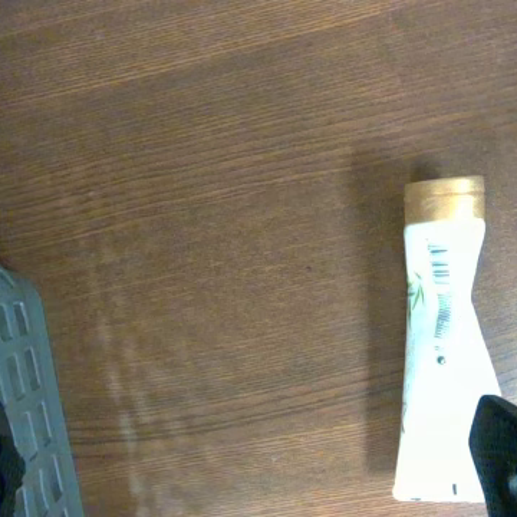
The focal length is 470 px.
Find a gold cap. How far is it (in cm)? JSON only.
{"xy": [448, 198], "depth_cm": 29.1}
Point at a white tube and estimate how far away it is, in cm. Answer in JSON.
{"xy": [451, 378], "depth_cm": 29.7}
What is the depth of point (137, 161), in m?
0.356
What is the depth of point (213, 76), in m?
0.349
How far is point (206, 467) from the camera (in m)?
0.349
